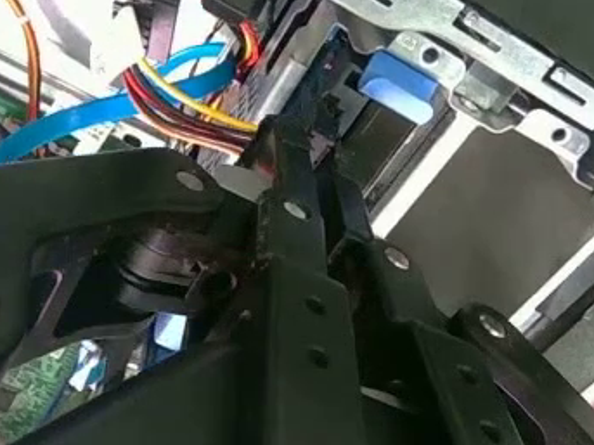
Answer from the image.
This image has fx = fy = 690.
Prompt: I need the actual distance from the spot at pixel x=584, y=414 to the spot at pixel x=324, y=390, not the on-screen one.
Response: 5.1 centimeters.

Prompt: Using depth, how far is the spot at pixel x=435, y=142 from the spot at pixel x=464, y=329?
Response: 5.8 centimeters.

Prompt: Which one is closer up, the spot at pixel x=172, y=270 or the spot at pixel x=435, y=142?
Response: The spot at pixel x=172, y=270.

Prompt: If I'm looking through this camera, how far away is the spot at pixel x=324, y=390?
Response: 7.7 centimeters.

Prompt: What's the distance from my viewpoint to the spot at pixel x=464, y=329?
Response: 11.7 centimeters.

Prompt: From this vantage point, how far off is the spot at pixel x=584, y=414?
Response: 10.7 centimeters.

Prompt: the depth at the spot at pixel x=513, y=335?
Response: 12.2 centimeters.

